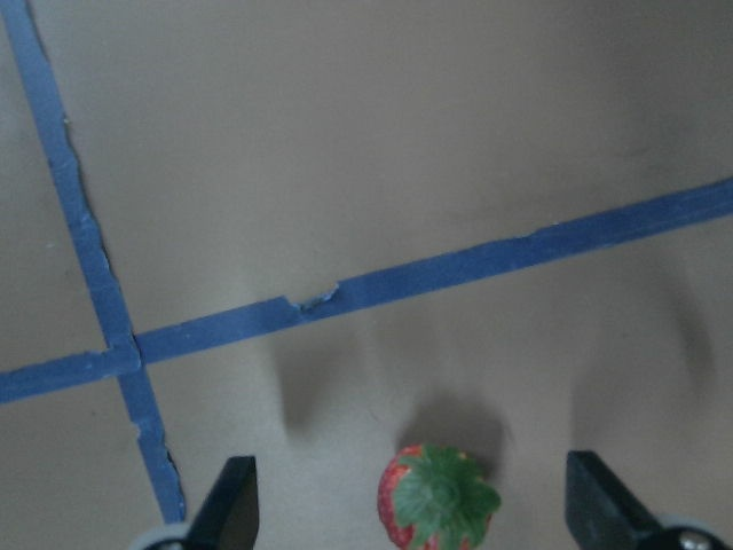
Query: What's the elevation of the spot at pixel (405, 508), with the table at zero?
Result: 2 cm
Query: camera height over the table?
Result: 16 cm
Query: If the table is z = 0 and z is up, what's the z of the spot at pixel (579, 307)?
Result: 0 cm
